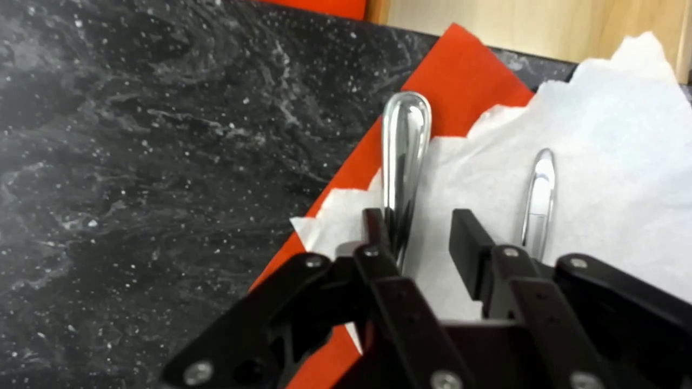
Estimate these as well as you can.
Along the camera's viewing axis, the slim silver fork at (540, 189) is 18.3 centimeters out.
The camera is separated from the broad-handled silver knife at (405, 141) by 16.9 centimeters.
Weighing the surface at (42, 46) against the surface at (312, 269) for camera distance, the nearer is the surface at (312, 269).
